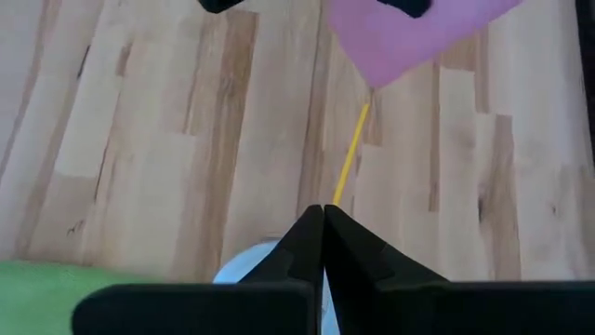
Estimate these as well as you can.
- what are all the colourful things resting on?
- they're resting on a wooden surface made of light and darker strips.
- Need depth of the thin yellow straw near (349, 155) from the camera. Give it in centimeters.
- Roughly 32.2 centimeters
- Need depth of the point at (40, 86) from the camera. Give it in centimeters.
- Roughly 31.1 centimeters
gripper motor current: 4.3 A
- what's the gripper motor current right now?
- the gripper motor current is 4.3 A.
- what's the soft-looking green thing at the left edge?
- looks like a piece of green cloth
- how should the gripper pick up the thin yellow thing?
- grip it gently around the middle so it doesn't bend or snap.
